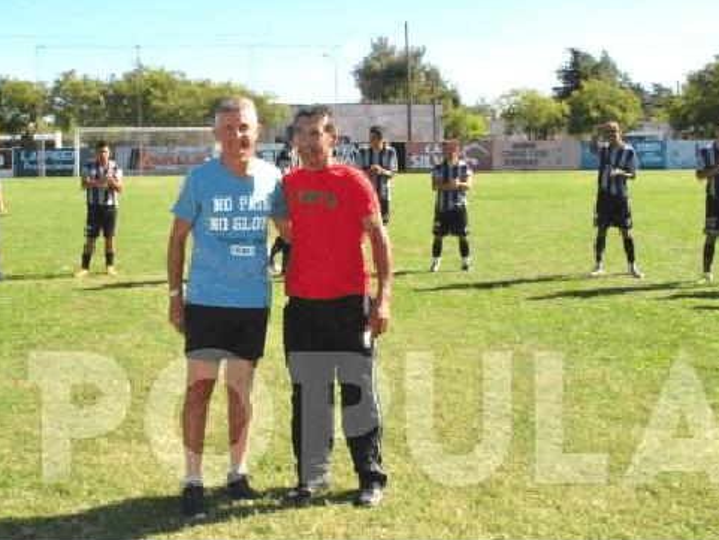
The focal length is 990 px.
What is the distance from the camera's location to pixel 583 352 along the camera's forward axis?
9.23 metres

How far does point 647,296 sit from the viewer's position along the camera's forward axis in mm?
12494

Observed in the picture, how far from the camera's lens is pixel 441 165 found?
15.8 metres

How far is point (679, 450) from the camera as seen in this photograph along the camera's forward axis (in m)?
6.29

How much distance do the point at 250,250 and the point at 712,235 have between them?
10003mm

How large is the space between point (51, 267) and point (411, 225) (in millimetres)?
9999

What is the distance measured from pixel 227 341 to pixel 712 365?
5022 mm

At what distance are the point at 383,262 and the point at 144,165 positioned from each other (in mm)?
58484

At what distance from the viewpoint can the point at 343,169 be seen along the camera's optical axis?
5.35 metres

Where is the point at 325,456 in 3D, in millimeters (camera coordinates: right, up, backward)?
(-194, -1045, -5596)

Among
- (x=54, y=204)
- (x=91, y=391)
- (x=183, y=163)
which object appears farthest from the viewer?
(x=183, y=163)

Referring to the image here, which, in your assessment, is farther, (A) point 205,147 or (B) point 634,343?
(A) point 205,147

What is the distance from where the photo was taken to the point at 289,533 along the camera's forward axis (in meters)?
4.98

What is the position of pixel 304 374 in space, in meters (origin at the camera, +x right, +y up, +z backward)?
(-0.31, -0.58, -5.51)

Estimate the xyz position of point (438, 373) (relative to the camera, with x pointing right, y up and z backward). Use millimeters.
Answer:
(668, -871, -8469)

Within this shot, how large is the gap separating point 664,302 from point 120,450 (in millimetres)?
7722

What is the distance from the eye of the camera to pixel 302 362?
5480 millimetres

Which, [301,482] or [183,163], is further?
[183,163]

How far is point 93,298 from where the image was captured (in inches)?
505

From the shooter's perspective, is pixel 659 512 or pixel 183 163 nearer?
pixel 659 512

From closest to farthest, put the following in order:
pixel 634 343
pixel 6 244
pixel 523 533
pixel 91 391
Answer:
pixel 523 533
pixel 91 391
pixel 634 343
pixel 6 244

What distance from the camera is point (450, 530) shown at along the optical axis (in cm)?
498

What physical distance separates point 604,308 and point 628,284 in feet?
6.97
